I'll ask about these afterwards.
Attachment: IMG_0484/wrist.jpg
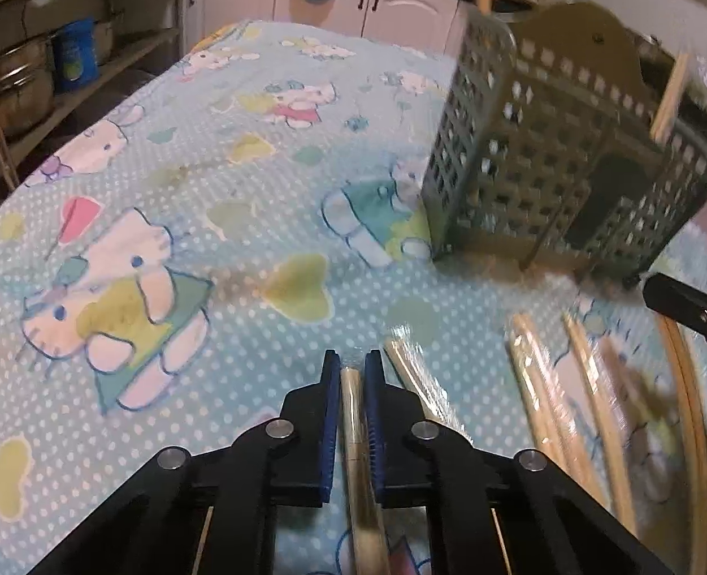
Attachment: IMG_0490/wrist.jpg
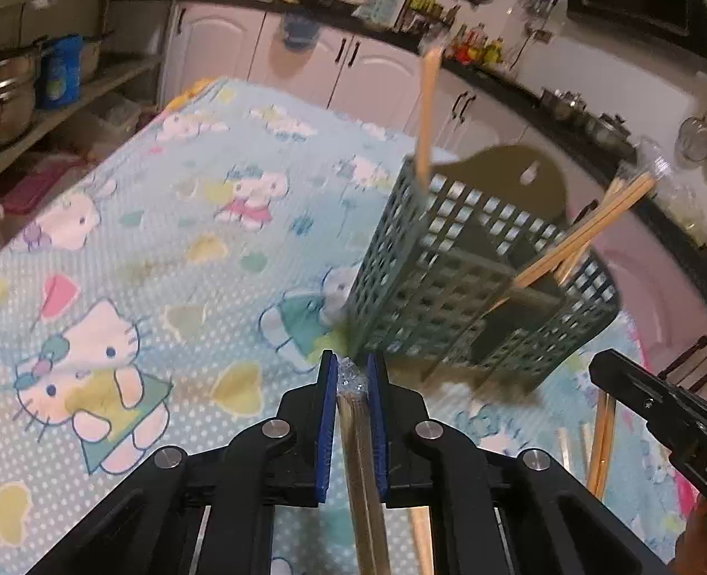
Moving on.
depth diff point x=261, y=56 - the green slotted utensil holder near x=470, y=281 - 43 inches
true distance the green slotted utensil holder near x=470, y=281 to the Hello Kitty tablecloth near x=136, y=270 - 9 inches
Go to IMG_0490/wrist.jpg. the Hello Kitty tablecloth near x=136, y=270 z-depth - 8 inches
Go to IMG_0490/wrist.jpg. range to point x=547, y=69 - 53 inches
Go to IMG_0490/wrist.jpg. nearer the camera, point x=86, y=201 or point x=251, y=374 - Point x=251, y=374
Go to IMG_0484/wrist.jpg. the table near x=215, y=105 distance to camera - 10 inches
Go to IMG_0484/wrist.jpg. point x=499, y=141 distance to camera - 5 inches
